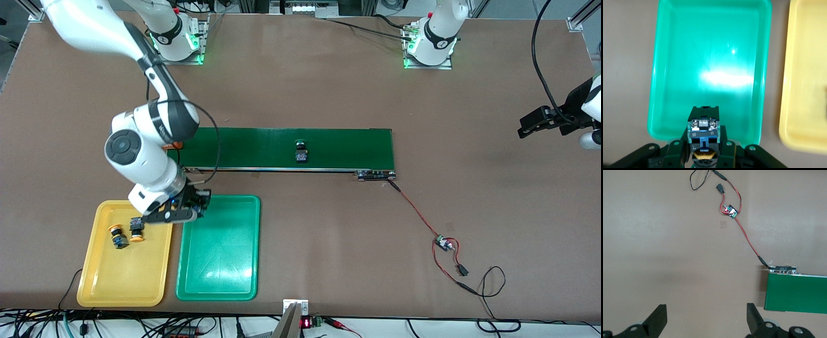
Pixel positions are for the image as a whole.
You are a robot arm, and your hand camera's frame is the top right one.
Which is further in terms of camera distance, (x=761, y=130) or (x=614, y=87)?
(x=614, y=87)

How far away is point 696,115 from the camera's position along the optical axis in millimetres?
136

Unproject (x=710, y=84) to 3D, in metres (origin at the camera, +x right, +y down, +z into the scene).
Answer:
(-0.013, -0.001, 0.316)

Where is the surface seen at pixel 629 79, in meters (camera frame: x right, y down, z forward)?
(-0.216, -0.011, 0.335)

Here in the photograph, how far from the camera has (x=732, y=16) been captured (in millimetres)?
315

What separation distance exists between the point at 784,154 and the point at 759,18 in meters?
0.315

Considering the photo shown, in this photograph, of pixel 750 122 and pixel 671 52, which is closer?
pixel 750 122

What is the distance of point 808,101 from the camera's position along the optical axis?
296 millimetres

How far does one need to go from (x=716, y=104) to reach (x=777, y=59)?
17.1cm

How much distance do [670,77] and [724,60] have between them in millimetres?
135

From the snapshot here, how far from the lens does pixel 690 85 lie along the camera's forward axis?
1.049 ft

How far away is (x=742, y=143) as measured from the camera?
0.298m

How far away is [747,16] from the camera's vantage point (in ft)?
1.025

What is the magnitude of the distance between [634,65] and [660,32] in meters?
0.107

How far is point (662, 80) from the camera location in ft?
1.050

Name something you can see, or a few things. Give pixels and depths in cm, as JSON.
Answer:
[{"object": "green tray", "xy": [708, 52], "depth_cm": 31.8}, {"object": "dark-bodied button", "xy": [703, 126], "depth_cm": 12.3}, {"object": "yellow tray", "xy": [806, 88], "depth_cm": 29.7}]

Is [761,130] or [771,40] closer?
[761,130]

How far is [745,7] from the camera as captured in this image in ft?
0.999
